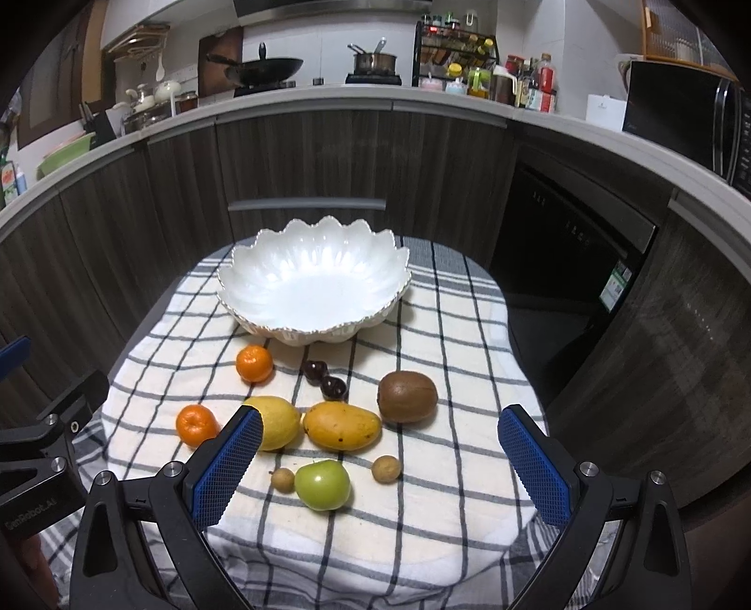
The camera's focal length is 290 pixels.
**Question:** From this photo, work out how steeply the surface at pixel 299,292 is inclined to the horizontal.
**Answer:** 2°

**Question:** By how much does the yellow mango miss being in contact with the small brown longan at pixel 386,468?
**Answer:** 0.019 m

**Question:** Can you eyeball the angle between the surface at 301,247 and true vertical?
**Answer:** 45°

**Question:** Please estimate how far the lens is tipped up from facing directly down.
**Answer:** 50°

